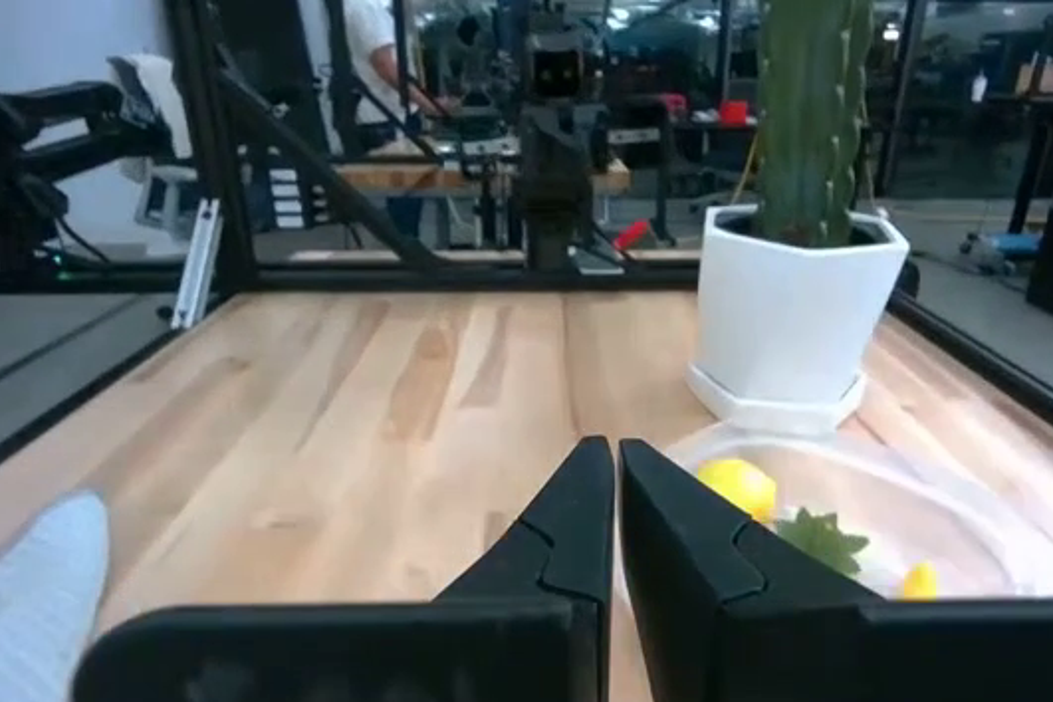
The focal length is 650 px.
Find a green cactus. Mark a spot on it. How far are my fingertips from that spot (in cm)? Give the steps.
Where the fingertips would meet: pixel (632, 468), depth ≈ 10.9 cm
Green cactus: pixel (816, 30), depth ≈ 37.8 cm
Forward = object depth - fingertip depth = 37.8 - 10.9 = 26.9 cm
Right of the fingertips ≈ 13.4 cm
Down from the fingertips ≈ -21.0 cm
Straight-line distance = √(forward² + right² + down²) = √(26.9² + 13.4² + (-21.0)²) = 36.7 cm
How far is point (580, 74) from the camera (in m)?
0.574
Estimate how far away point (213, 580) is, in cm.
32.3
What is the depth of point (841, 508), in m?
0.366
